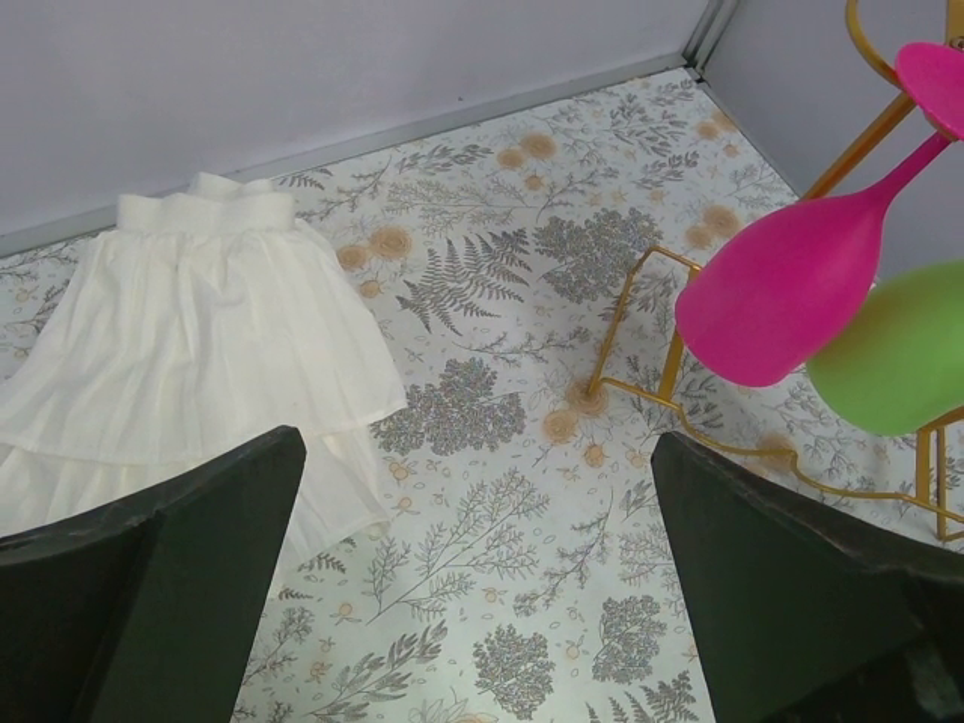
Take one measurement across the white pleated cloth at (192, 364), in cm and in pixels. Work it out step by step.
Actual size ≈ 28.4 cm
Opposite edges: (35, 346), (403, 390)
Size in the image = sqrt((403 - 35)^2 + (390 - 346)^2) = 371 px
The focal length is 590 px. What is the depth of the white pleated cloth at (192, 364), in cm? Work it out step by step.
Distance from the camera = focal length * actual size / size in the image = 590 * 28.4 / 371 = 45.2 cm
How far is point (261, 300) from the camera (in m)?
0.461
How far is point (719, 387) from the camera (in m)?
0.552
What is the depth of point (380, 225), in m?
0.575
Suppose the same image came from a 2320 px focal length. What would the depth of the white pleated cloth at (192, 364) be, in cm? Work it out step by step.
Distance from the camera = focal length * actual size / size in the image = 2320 * 28.4 / 371 = 177.6 cm
